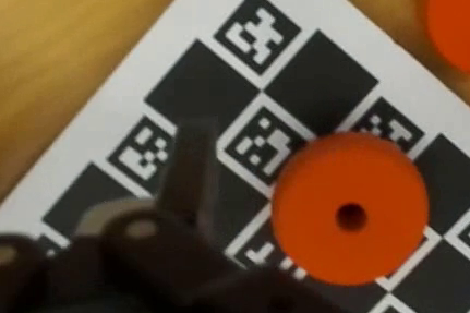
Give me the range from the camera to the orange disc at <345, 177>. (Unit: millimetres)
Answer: ~186 millimetres.
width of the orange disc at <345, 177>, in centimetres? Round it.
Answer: ~4 centimetres.
